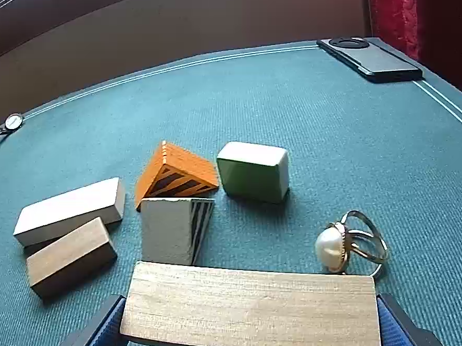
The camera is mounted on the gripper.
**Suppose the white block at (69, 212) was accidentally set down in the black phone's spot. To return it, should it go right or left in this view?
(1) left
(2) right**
(1) left

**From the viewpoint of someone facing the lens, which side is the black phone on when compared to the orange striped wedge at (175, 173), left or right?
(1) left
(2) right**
(1) left

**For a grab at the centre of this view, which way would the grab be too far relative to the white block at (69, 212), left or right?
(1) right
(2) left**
(1) right

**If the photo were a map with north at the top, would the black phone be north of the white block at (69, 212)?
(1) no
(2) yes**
(2) yes

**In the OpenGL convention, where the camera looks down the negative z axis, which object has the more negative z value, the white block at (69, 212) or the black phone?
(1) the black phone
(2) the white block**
(1) the black phone

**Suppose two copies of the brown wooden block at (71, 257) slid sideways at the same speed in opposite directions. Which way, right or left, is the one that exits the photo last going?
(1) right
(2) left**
(1) right

